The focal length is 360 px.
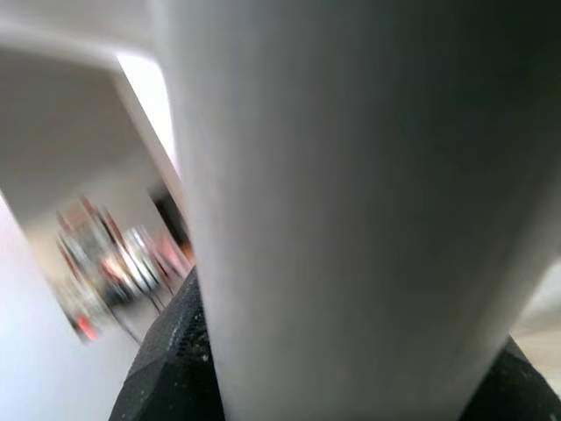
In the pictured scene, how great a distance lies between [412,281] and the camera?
51 millimetres

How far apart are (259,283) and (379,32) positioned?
0.040m

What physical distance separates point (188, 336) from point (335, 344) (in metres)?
0.027

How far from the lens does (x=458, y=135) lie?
43 millimetres

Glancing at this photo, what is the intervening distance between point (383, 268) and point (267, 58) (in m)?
0.033

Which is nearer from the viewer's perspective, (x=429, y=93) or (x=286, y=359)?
(x=429, y=93)

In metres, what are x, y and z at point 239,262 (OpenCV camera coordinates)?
(-0.007, 0.009, 0.059)

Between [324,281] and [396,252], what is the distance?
1.1cm

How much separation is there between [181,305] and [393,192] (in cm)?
4.6

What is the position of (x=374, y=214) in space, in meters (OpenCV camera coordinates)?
(0.013, 0.001, 0.048)

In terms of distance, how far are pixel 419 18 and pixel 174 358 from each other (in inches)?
2.48

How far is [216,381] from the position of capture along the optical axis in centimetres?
6.6

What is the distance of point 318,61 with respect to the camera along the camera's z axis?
43mm

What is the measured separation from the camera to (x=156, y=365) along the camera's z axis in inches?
2.42

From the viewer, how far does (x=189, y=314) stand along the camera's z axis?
68 mm

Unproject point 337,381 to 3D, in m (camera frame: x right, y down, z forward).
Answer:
(0.010, 0.029, 0.061)

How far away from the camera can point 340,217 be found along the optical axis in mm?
49

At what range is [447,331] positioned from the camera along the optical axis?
0.187 ft

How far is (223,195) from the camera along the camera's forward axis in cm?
5.6
